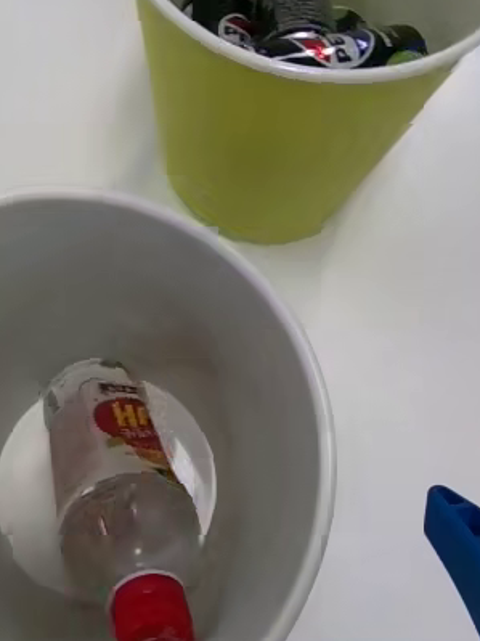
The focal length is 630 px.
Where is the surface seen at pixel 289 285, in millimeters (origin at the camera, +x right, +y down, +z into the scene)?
(38, -27, 494)

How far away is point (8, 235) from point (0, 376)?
0.125m

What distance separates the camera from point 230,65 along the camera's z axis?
0.283 m

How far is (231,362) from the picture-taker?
325 mm

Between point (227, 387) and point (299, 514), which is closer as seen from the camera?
point (299, 514)

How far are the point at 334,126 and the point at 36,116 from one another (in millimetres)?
294

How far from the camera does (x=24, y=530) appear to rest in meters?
0.384

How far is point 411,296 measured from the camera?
500mm

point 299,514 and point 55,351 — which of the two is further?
point 55,351

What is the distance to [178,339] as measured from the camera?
1.147 feet

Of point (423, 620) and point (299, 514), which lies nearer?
point (299, 514)

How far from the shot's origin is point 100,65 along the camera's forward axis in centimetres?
52.9

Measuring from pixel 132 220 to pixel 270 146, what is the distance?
0.389ft

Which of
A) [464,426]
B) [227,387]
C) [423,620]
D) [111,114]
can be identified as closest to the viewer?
[227,387]

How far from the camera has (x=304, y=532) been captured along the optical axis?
243 millimetres

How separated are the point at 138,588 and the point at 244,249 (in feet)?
1.002

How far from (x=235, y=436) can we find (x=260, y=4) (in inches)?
10.58

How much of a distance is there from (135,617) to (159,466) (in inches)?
3.01

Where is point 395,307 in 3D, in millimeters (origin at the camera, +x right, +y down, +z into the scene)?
(119, -10, 496)

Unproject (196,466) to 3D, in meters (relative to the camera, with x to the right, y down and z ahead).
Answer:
(-0.028, 0.095, 0.407)

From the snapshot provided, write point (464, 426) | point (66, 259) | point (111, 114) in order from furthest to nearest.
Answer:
point (111, 114), point (464, 426), point (66, 259)

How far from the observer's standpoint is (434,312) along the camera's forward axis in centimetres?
49.7

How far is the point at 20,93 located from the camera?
51.3 cm
